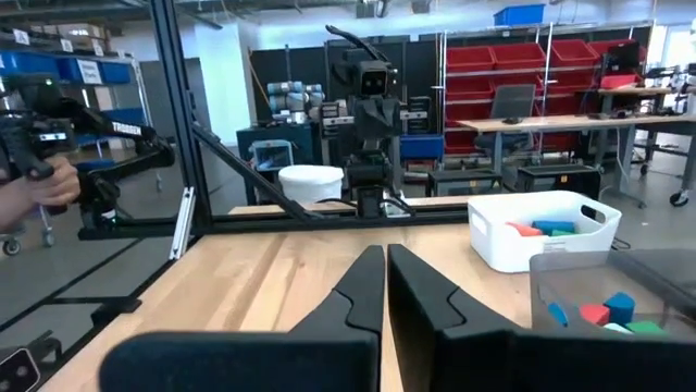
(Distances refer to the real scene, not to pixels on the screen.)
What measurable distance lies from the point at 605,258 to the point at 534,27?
4.212 m

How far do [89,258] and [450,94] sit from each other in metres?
3.619

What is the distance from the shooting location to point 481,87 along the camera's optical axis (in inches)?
145.19

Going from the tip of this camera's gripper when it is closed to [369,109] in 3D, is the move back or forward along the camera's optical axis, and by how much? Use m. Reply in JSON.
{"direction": "forward", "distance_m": 0.427}

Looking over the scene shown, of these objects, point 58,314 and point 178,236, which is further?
point 58,314

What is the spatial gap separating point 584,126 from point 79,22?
17.345 feet

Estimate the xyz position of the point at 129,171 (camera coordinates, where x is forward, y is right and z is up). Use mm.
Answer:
(790, -495, 59)

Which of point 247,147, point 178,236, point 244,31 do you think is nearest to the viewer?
point 178,236

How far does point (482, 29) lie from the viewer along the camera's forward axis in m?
3.838

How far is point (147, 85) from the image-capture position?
4.331 m

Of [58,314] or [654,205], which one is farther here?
[654,205]

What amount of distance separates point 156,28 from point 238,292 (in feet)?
1.664

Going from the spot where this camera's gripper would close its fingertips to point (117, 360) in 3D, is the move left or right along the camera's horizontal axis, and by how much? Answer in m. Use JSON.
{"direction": "left", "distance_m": 0.035}

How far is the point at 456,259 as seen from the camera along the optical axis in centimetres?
57.7

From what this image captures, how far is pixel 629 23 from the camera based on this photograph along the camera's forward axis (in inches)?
154.50

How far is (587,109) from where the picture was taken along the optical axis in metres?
3.608

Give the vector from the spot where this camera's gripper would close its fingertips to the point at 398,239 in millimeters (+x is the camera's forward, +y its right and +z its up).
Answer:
(565, 84, -60)

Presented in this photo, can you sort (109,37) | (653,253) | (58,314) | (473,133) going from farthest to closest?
(109,37) > (473,133) > (58,314) > (653,253)

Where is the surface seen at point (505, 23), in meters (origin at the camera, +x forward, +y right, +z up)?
(3.750, 1.674, 1.869)

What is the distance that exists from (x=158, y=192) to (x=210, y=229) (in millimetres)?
3594

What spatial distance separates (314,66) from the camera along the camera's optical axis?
3.973m

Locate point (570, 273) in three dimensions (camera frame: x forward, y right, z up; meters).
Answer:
(0.407, 0.258, -0.088)

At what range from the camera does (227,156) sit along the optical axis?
700 mm

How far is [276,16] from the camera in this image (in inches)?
182.92

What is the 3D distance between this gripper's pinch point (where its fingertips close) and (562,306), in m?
0.307

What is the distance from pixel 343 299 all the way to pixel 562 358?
41 millimetres

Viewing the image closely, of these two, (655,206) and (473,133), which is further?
(473,133)
